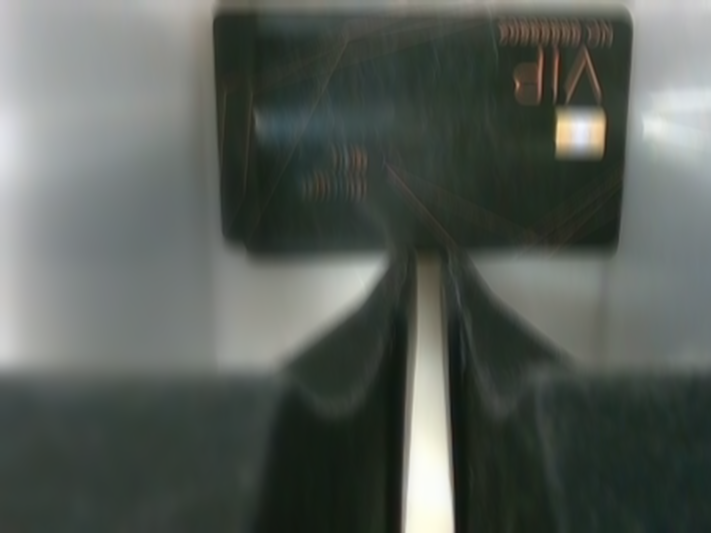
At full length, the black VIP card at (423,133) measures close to 0.093 m.
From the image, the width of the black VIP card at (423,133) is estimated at 0.056 m.
